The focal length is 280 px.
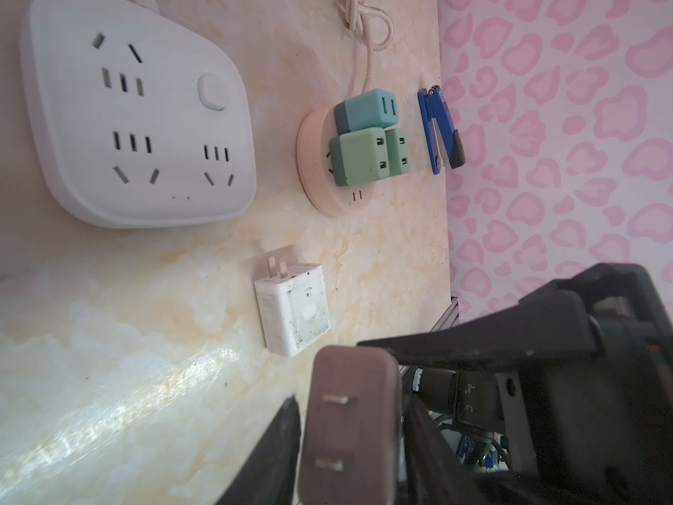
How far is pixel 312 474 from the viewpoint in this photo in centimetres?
7.9

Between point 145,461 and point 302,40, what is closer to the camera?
point 145,461

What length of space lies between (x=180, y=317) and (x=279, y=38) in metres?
0.227

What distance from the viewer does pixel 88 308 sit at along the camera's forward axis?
5.86 inches

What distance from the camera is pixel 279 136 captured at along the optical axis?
0.247m

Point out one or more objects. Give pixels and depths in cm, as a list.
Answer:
- plug [349, 386]: 8.4 cm

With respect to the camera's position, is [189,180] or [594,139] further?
[594,139]

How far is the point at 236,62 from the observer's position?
0.214 m

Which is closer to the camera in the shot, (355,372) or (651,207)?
(355,372)

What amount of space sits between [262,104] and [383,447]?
0.778 feet

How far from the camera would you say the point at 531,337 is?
0.294 ft

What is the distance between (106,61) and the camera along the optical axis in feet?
0.425

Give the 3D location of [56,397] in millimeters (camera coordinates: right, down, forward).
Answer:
(-132, 64, 139)

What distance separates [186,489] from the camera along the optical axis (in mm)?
187

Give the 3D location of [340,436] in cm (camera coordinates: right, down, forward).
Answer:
(0.1, 4.9, 8.0)

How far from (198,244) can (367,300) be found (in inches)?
8.85

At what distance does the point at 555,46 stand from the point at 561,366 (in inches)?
27.46

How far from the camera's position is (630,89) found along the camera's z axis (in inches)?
19.05
